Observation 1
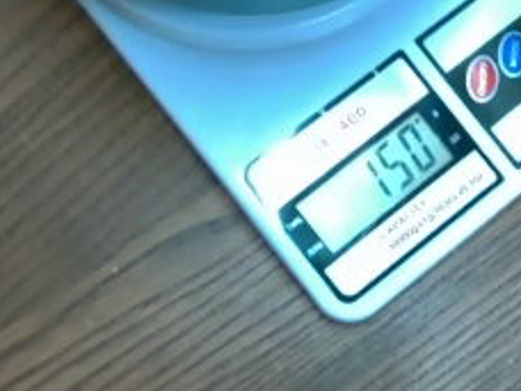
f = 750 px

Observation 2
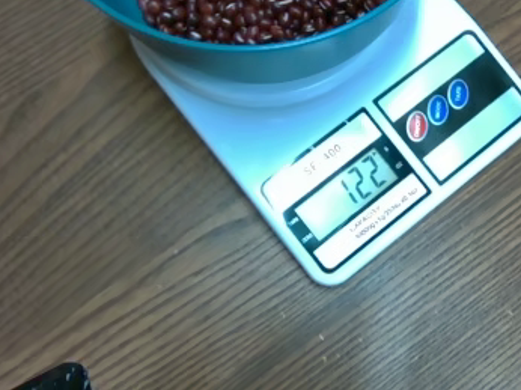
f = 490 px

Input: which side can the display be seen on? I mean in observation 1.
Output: right
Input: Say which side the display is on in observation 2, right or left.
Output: right
